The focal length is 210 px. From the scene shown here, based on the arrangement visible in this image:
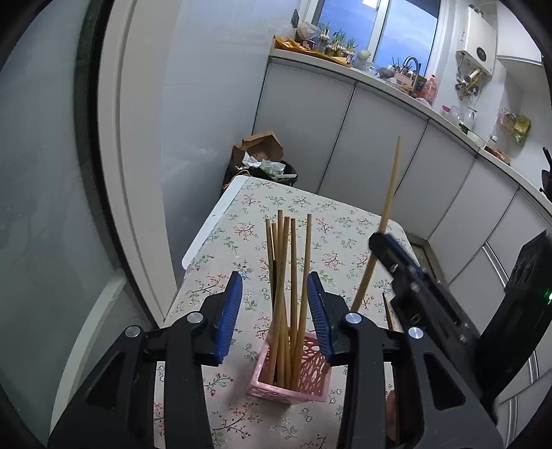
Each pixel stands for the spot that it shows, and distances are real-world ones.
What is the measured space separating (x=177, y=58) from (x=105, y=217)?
0.337m

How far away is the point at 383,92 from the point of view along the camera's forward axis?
72.8 cm

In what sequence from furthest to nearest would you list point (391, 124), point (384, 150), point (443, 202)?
1. point (443, 202)
2. point (384, 150)
3. point (391, 124)

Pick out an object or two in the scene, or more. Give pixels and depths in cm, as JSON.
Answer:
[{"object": "pink basket", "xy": [307, 383], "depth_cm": 19.7}]

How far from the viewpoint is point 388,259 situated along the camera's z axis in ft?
0.459

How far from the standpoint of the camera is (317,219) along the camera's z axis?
0.563 meters

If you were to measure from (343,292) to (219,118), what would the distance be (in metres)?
0.579

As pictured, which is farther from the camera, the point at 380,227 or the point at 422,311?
the point at 380,227

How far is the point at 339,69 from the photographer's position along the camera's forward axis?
70.3cm

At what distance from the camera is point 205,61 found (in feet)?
1.175

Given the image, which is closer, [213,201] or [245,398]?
[245,398]

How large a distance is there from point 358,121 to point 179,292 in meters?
0.954

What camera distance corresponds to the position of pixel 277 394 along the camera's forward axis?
167mm

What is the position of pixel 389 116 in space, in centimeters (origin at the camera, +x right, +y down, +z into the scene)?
(52.5, -50.7, 78.9)

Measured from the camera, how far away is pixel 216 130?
58.6 centimetres

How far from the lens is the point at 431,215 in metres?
1.027

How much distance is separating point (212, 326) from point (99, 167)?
0.129 m

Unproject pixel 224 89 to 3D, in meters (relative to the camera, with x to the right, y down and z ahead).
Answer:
(-0.150, -0.394, 0.510)
